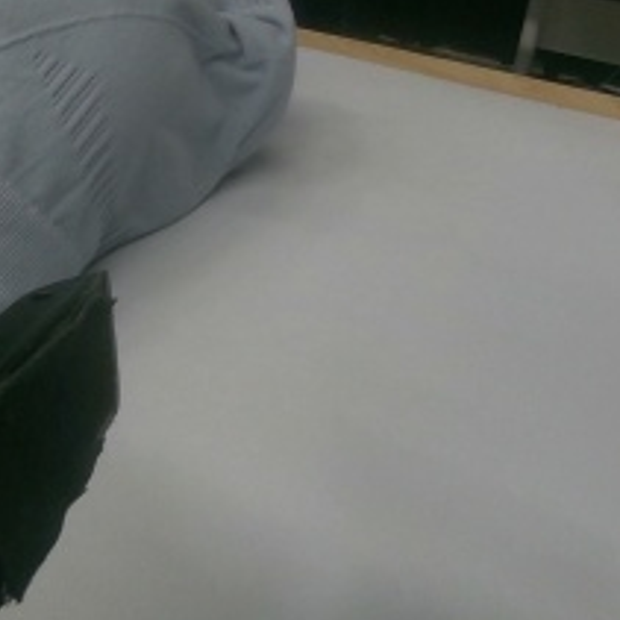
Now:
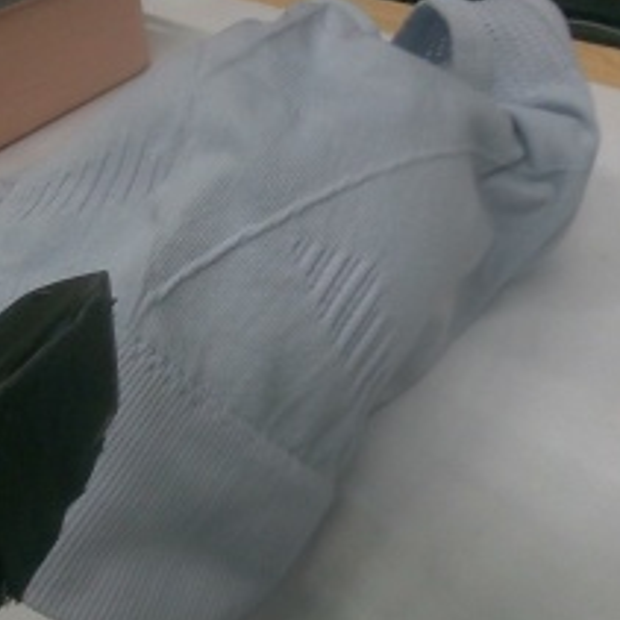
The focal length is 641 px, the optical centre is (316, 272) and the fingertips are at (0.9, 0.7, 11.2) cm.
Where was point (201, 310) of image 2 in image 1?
out of view
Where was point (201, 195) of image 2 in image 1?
out of view
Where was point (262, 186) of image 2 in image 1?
[12, 15]
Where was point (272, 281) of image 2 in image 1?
[17, 77]
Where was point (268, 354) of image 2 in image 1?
[12, 125]
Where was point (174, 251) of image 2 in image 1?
out of view
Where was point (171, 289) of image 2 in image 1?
out of view
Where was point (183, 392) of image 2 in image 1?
out of view
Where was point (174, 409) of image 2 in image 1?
out of view
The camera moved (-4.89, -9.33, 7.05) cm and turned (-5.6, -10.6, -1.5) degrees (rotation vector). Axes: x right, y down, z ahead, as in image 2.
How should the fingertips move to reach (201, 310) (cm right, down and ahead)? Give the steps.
Match in image 1: out of view, so can't triangulate
Depth by eye ≈ 15.1 cm
Right of the camera = (x - centre x) · depth / focal length = (201 - 316) · 15.1 / 641 = -2.7 cm
Down from the camera = (y - centre y) · depth / focal length = (310 - 272) · 15.1 / 641 = 0.9 cm
From the fingertips = (right, down, depth) - fingertips = (-2.7, 0.9, 15.1) - (0.9, 0.7, 11.2) = (-3.6, 0.2, 3.9) cm
If I closed now, would that point be between the fingertips? no
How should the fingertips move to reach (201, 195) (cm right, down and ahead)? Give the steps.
Match in image 1: out of view, so can't triangulate
Depth by eye ≈ 15.6 cm
Right of the camera = (x - centre x) · depth / focal length = (201 - 316) · 15.6 / 641 = -2.8 cm
Down from the camera = (y - centre y) · depth / focal length = (195 - 272) · 15.6 / 641 = -1.9 cm
From the fingertips = (right, down, depth) - fingertips = (-2.8, -1.9, 15.6) - (0.9, 0.7, 11.2) = (-3.7, -2.6, 4.4) cm
If I closed now, would that point be between the fingertips? no
